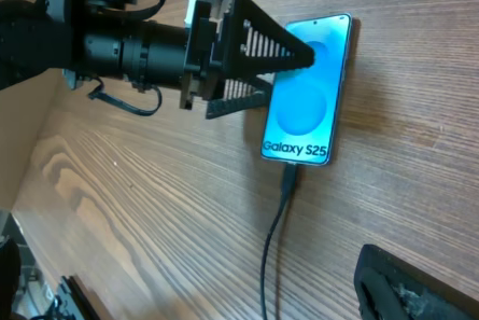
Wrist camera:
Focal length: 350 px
lateral correction for the phone ... right
the phone ahead of fingertips along the gripper's pointing direction ... 9.5 in
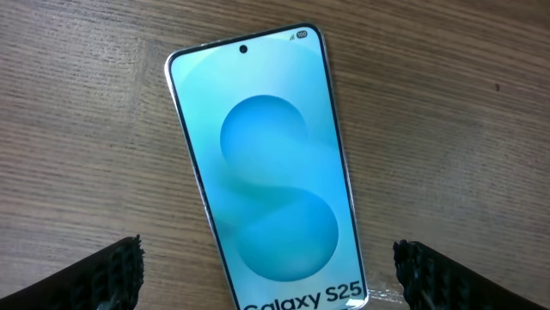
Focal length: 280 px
lateral correction for the phone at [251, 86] ... left
the phone ahead of fingertips along the gripper's pointing direction ... 2.2 in
